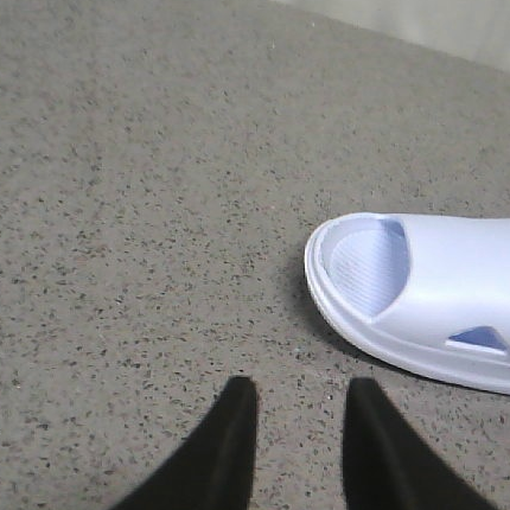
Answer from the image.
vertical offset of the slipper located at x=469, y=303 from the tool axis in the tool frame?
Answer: 4.6 centimetres down
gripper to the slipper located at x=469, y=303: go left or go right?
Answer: right
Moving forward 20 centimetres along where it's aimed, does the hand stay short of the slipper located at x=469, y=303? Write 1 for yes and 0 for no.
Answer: 0
